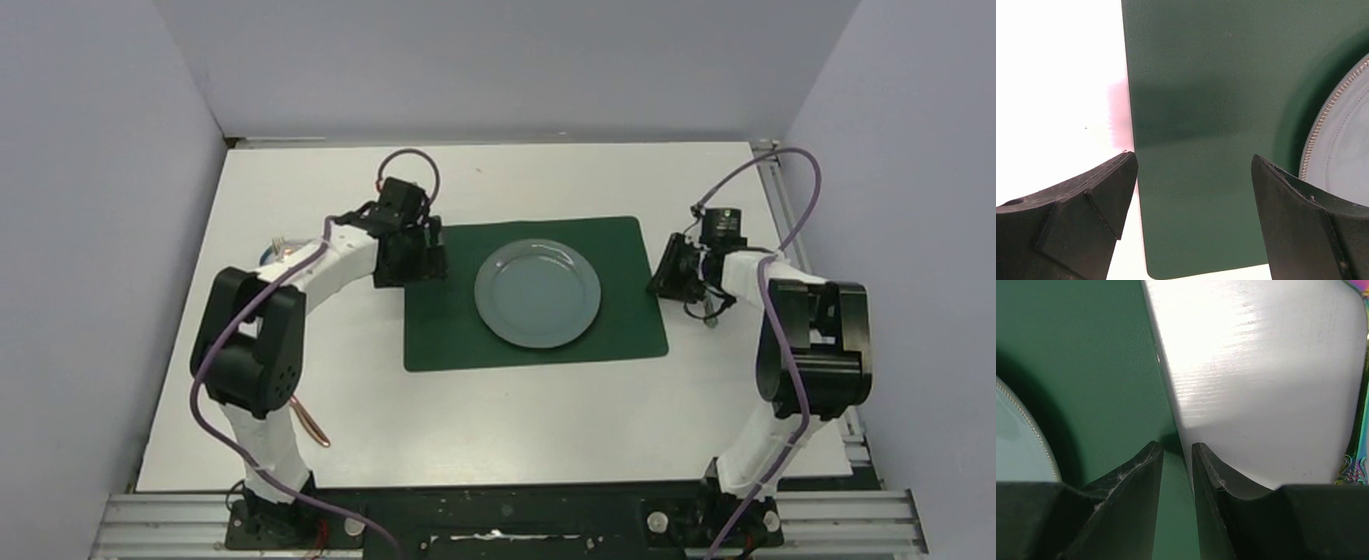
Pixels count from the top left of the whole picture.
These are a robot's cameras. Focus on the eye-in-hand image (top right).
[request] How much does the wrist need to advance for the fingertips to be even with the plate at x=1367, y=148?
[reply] Approx. 0.042 m
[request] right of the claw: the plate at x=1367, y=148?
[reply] Yes
